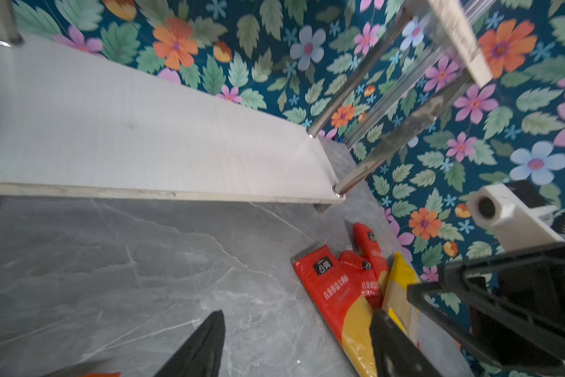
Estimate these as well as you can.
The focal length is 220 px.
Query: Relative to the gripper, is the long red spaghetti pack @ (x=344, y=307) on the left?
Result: no
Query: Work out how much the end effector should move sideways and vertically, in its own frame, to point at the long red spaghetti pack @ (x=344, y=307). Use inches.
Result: right by 2.9 in, down by 8.6 in
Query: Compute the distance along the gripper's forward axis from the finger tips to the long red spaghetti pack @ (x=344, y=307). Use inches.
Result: 7.0 in
